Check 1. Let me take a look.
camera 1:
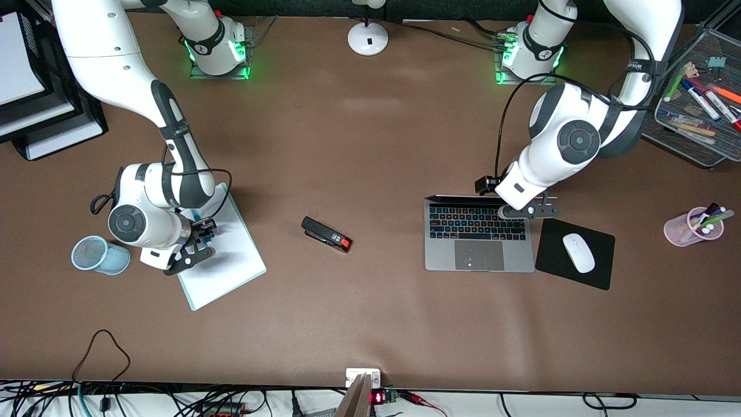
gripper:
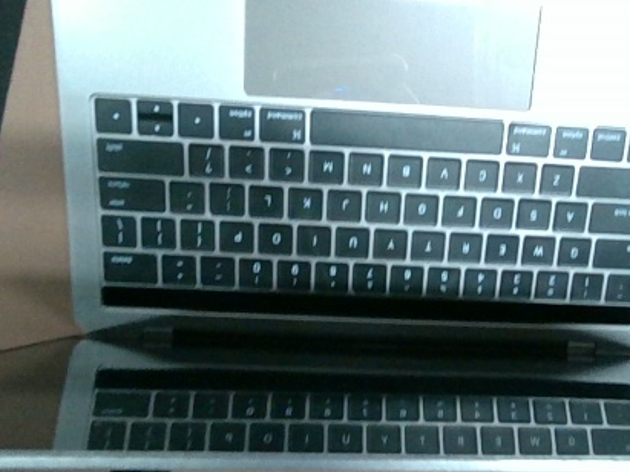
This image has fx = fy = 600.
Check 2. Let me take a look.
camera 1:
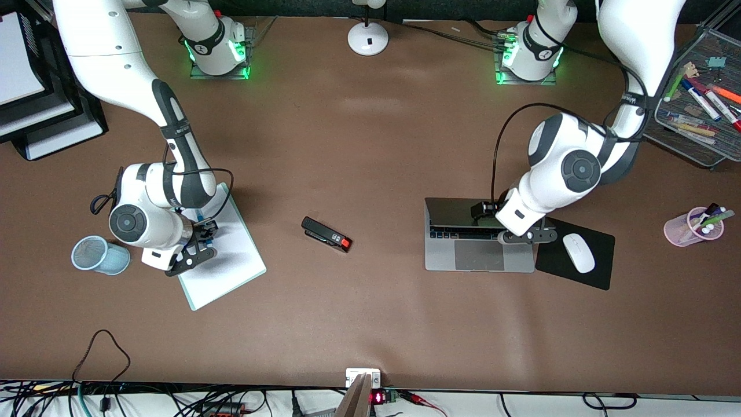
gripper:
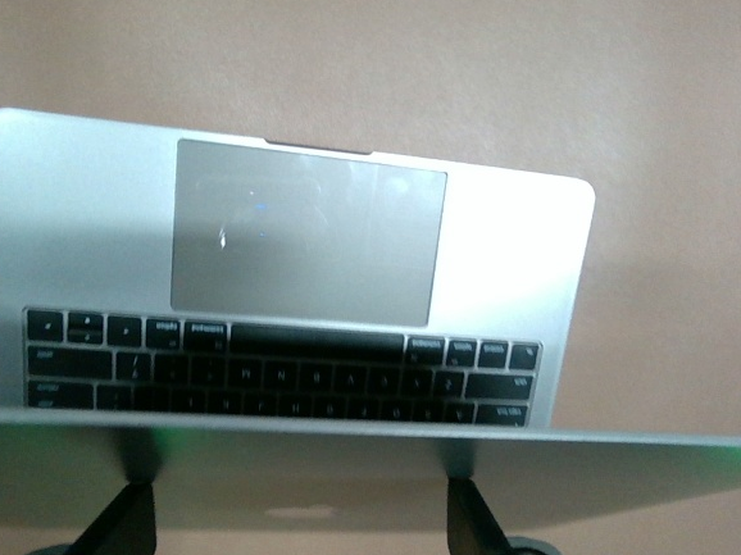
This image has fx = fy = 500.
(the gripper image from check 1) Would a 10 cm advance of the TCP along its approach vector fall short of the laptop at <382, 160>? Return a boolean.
true
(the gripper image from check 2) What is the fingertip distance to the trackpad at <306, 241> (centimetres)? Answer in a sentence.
The straight-line distance between the gripper tips and the trackpad at <306, 241> is 13.0 cm.
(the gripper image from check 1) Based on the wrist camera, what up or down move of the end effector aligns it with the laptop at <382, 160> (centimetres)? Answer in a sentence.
In the wrist camera image, the vertical offset of the laptop at <382, 160> from the gripper's pointing line is 8.3 cm up.
